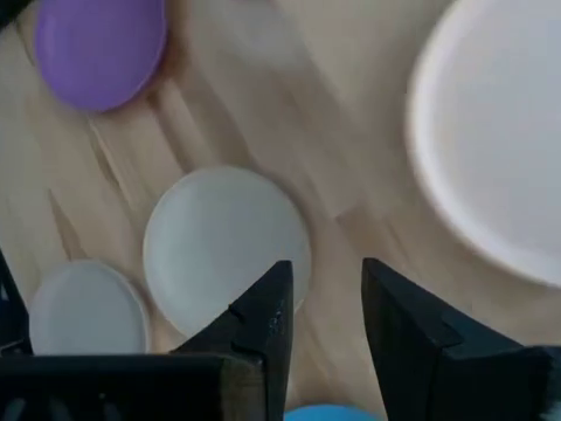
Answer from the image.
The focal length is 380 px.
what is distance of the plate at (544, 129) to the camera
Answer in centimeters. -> The plate at (544, 129) sits about 21.7cm away.
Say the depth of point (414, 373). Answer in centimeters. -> Its depth is about 6.9cm.
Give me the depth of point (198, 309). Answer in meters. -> About 0.445m from the camera.
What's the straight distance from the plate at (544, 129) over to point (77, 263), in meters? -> Around 0.534m.
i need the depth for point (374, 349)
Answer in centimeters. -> Approximately 8.9cm.
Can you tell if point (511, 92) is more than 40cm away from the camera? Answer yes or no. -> No.
